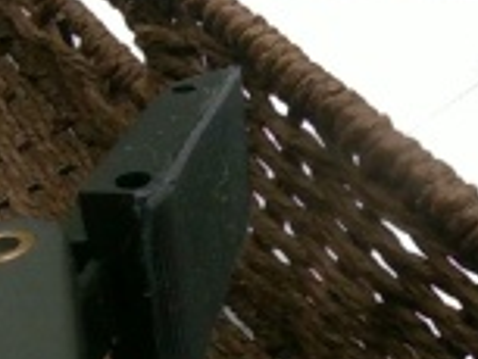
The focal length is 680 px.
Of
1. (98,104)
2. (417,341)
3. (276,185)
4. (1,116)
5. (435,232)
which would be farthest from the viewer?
(1,116)

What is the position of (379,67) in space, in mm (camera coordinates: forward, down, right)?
(304, -51, 64)

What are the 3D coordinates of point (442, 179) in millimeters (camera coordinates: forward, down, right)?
(115, 0, 36)

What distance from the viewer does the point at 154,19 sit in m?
0.180

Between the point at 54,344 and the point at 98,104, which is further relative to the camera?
the point at 98,104

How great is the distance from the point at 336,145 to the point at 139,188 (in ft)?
0.196

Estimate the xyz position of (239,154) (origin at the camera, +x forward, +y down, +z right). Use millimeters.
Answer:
(112, -4, 0)

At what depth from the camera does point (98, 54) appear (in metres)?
0.226

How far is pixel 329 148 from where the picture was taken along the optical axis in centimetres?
13.8

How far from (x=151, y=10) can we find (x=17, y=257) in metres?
0.112

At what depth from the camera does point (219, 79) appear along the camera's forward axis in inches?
4.28

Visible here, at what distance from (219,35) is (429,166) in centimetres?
6.0

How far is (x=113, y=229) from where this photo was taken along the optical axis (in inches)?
3.22

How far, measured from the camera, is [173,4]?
0.169 meters

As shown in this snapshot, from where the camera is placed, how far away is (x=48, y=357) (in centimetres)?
6.5

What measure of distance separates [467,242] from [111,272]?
2.37 inches

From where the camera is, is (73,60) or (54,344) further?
(73,60)

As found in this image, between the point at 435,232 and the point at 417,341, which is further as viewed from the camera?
the point at 417,341

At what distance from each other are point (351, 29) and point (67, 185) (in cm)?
14.6

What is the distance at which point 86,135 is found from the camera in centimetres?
27.1

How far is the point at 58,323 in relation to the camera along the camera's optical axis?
0.069 meters

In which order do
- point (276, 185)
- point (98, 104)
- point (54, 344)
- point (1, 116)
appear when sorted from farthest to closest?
point (1, 116) → point (98, 104) → point (276, 185) → point (54, 344)

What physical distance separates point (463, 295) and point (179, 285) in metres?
0.060
